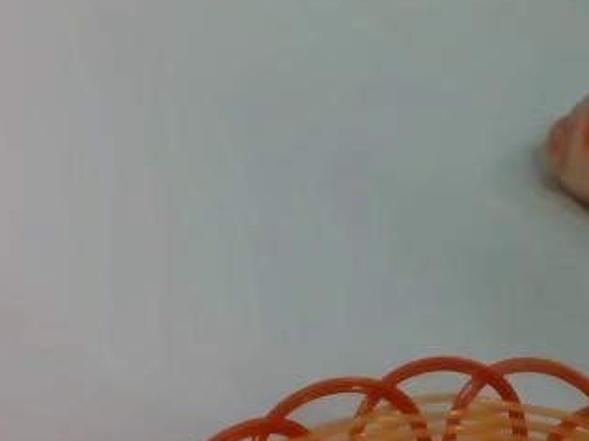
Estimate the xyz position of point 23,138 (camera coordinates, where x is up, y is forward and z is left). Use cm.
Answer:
(2.9, 41.4, 9.5)

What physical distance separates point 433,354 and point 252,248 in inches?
2.89

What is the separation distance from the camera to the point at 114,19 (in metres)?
0.502

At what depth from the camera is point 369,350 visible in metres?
0.375

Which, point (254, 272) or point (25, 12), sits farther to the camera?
point (25, 12)

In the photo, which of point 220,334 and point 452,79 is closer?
point 220,334

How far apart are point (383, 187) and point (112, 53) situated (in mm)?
126

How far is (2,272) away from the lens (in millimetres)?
358

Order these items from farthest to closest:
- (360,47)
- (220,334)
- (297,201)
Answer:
(360,47) > (297,201) > (220,334)

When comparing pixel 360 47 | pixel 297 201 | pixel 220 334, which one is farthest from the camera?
pixel 360 47

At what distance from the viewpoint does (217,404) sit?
0.338m

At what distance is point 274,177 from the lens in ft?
1.439

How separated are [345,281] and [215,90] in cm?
12.1

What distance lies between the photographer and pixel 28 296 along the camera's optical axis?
0.353 m

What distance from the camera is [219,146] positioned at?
446 mm

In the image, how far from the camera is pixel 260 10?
54.8 cm

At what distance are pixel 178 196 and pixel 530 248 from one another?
0.142 meters

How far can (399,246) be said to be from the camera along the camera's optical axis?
0.426 m

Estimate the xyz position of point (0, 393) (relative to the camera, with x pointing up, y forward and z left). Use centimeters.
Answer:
(-4.7, 32.1, 7.9)

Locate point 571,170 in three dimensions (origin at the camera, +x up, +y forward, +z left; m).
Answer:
(0.021, 0.462, -0.114)

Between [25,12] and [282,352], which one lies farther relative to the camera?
[25,12]

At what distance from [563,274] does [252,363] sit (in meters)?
0.149

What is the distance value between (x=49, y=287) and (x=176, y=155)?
0.093m
